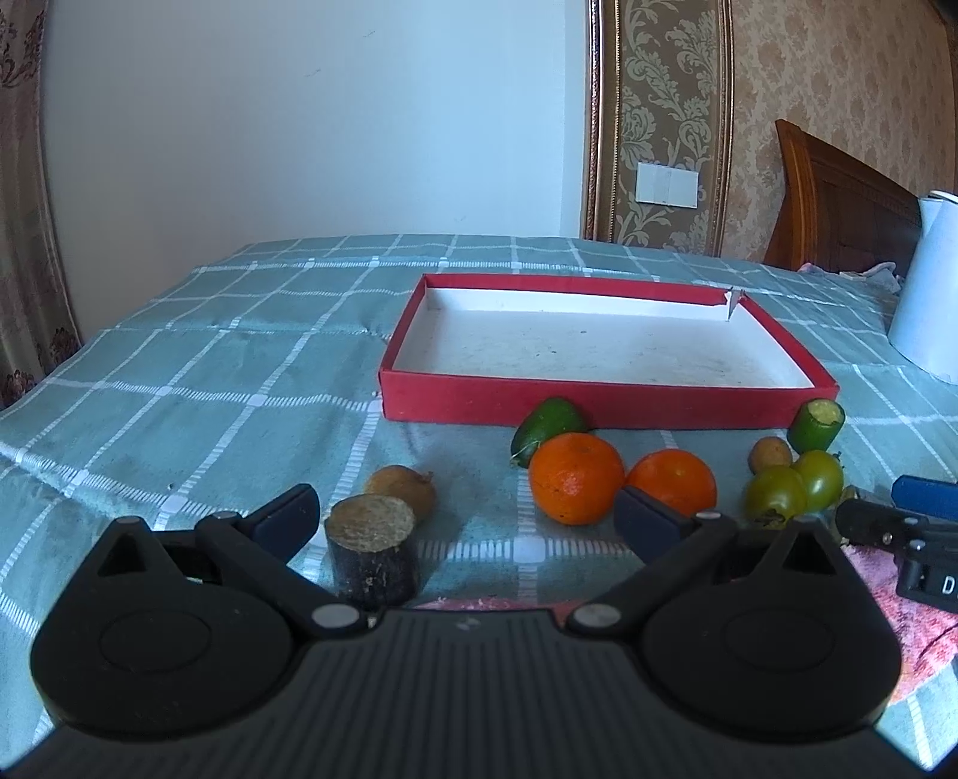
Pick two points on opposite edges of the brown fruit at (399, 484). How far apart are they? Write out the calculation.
Real size ≈ 3.0 cm
Opposite edges: (377, 471), (434, 505)
Apparent size = √((434 − 377)² + (505 − 471)²) = 66 px
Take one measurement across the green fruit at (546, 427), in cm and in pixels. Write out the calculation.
Real size ≈ 4.0 cm
Opposite edges: (511, 448), (577, 409)
Apparent size = √((577 − 511)² + (448 − 409)²) = 77 px
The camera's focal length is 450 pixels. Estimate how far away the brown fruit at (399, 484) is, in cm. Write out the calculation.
Distance = focal length × real size ÷ apparent size = 450 × 3.0 ÷ 66 = 20.5 cm
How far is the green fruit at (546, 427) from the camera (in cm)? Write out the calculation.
Distance = focal length × real size ÷ apparent size = 450 × 4.0 ÷ 77 = 23.4 cm
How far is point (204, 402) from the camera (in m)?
0.278
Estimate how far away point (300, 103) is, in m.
0.732
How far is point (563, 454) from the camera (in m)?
0.188
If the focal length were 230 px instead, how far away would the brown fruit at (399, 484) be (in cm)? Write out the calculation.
Distance = focal length × real size ÷ apparent size = 230 × 3.0 ÷ 66 = 10.5 cm
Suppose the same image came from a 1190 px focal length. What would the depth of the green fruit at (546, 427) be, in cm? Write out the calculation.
Distance = focal length × real size ÷ apparent size = 1190 × 4.0 ÷ 77 = 61.8 cm
